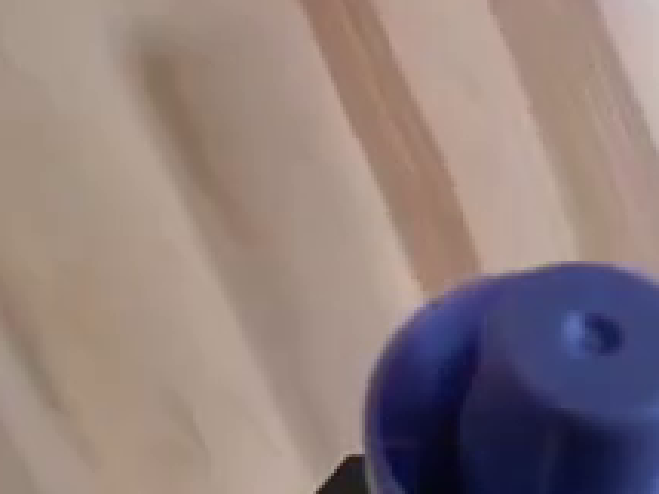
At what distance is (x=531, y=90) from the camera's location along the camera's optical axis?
251 mm

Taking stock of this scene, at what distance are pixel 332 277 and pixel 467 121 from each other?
0.168 feet

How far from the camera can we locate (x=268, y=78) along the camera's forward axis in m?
0.233

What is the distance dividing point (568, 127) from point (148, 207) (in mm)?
108

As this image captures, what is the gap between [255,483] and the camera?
0.778 feet

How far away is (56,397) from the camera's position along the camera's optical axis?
0.733ft

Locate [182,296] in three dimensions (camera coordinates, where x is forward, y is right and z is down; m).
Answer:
(0.230, -0.034, 0.012)

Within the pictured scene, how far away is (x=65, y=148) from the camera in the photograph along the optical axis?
22.1 cm

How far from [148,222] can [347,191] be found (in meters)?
0.048

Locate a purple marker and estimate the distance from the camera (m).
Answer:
[577, 434], 0.051 m

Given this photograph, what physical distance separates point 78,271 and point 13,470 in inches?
1.86

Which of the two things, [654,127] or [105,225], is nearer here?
[105,225]

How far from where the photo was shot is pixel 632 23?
25.8 cm

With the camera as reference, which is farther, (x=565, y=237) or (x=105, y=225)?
(x=565, y=237)

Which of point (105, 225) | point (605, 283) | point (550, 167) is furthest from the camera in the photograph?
point (550, 167)

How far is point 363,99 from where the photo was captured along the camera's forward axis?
24.0 centimetres

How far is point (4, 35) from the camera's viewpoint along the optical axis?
0.217m

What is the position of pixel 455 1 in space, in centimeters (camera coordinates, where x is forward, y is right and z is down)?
(24.4, 3.1, -5.9)
